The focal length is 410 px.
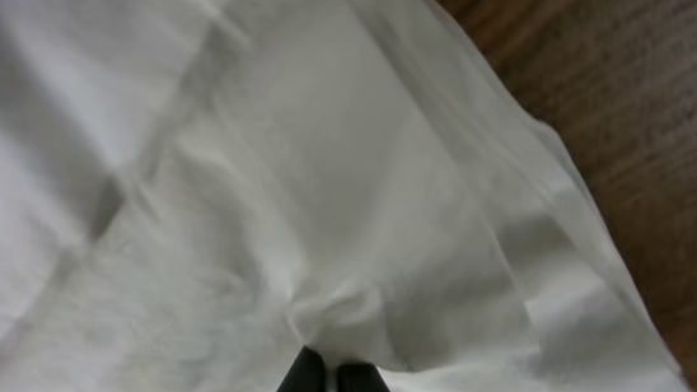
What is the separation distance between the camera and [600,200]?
85mm

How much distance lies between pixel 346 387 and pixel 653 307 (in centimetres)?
7.8

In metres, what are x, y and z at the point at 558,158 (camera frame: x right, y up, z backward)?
(0.041, 0.007, -0.081)

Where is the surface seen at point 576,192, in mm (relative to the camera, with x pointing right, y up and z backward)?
(46, 1, -84)

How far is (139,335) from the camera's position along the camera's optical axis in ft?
0.360

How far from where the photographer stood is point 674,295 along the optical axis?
96 millimetres

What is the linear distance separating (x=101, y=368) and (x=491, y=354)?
4.35 inches

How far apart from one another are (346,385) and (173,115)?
0.197ft

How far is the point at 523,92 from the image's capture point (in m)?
0.076

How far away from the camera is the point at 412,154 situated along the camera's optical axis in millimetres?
81

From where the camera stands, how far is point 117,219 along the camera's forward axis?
93 millimetres

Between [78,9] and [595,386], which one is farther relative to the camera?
[595,386]

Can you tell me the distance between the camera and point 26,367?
0.121 metres

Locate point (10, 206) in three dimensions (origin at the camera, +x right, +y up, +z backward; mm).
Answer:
(-81, -3, -94)

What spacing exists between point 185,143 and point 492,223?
66 mm

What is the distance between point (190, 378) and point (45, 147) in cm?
7.3

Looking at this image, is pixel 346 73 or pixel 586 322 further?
pixel 586 322

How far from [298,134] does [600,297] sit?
78 mm

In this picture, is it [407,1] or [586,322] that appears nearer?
[407,1]

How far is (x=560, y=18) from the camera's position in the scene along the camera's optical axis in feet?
0.230

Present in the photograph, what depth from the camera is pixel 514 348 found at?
101 mm
